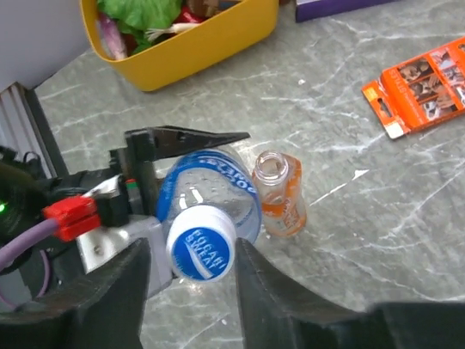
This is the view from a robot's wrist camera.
**Question:** If you trim the photo inward from its right edge, which gets cut off first, the orange bottle at pixel (x=280, y=196) or the blue-and-white cap at pixel (x=201, y=245)?
**Answer:** the orange bottle

**Question:** If the camera photo were rotated 180 degrees, which side of the orange bottle at pixel (x=280, y=196) would the blue-and-white cap at pixel (x=201, y=245) appear on: left or right?
**Answer:** right

**Question:** If you slide a card upward over the picture from the bottom, which of the blue-and-white cap at pixel (x=201, y=245) or the blue-labelled bottle at pixel (x=214, y=185) disappears later?
**Answer:** the blue-labelled bottle

